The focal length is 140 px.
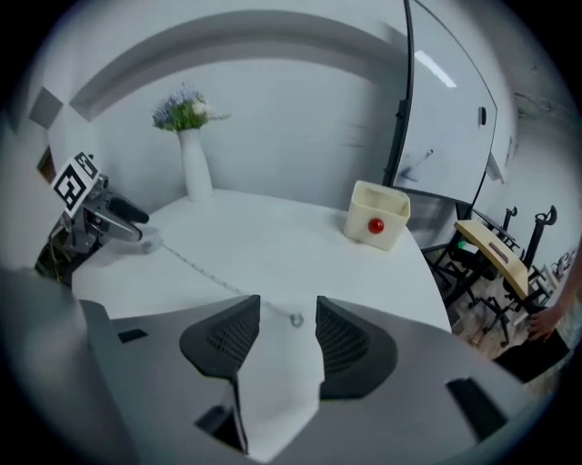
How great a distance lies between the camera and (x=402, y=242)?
0.944ft

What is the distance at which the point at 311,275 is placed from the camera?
0.213m

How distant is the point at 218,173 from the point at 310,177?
0.481m

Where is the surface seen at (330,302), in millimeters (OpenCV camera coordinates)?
(28, 56, 97)

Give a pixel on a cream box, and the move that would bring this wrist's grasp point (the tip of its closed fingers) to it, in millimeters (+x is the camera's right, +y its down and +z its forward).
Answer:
(376, 213), offset (165, -84, 130)

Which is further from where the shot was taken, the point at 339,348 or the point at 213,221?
the point at 213,221

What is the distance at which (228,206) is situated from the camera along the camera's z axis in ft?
1.302

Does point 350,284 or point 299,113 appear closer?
point 350,284

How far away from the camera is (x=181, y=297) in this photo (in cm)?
15.9

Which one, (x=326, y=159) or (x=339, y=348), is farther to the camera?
(x=326, y=159)

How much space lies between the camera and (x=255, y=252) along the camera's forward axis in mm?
248

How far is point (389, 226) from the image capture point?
0.233 metres

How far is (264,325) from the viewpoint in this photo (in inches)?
5.76

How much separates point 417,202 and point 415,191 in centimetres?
62.6

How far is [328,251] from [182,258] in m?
0.286

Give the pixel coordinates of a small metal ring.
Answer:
[297,318]

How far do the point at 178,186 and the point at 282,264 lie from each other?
0.753m

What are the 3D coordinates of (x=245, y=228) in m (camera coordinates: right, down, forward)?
(-0.113, -0.005, 0.309)

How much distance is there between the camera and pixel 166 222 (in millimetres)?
315
